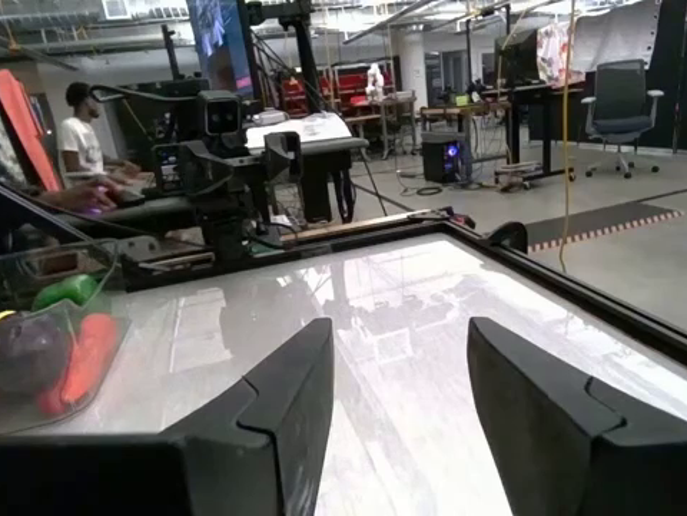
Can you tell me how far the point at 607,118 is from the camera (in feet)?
14.574

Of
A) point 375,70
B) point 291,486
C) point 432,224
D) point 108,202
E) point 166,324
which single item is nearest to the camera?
point 291,486

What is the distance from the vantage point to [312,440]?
0.261ft

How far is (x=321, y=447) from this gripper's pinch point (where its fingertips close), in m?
0.032

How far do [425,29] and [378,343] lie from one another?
516.3cm

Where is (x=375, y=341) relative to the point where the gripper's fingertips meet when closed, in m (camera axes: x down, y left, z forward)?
(0.069, -0.021, 0.381)

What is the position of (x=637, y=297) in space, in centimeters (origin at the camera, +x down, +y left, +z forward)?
(18.9, -141.3, 217.6)

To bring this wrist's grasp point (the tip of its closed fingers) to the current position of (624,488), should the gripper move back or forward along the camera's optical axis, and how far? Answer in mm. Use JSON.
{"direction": "back", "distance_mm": 58}

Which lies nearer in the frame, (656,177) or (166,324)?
(166,324)

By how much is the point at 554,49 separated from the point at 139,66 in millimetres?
4087

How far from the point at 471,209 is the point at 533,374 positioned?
4.022 meters

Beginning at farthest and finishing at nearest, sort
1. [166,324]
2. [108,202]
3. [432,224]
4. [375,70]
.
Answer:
[375,70] > [108,202] > [432,224] > [166,324]

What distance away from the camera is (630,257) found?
263.1 centimetres

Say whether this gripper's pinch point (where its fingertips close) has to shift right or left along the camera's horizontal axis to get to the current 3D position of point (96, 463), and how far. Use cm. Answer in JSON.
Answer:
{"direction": "left", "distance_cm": 3.2}

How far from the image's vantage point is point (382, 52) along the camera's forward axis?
5.126 meters

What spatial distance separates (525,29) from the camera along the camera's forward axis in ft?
14.491

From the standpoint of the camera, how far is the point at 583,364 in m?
0.407

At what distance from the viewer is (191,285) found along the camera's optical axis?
0.724m

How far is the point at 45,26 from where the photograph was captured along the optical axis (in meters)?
4.466

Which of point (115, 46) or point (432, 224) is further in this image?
point (115, 46)

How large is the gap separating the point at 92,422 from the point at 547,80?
485.5cm

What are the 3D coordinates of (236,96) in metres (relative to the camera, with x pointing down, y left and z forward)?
(-0.201, 0.133, 0.584)

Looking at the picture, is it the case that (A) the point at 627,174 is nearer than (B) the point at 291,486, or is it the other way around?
(B) the point at 291,486

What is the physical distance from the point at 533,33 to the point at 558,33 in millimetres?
245

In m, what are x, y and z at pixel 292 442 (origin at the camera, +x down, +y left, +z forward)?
(0.026, 0.007, 0.066)

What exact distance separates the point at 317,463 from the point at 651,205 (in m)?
4.209

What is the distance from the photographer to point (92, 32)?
180.28 inches
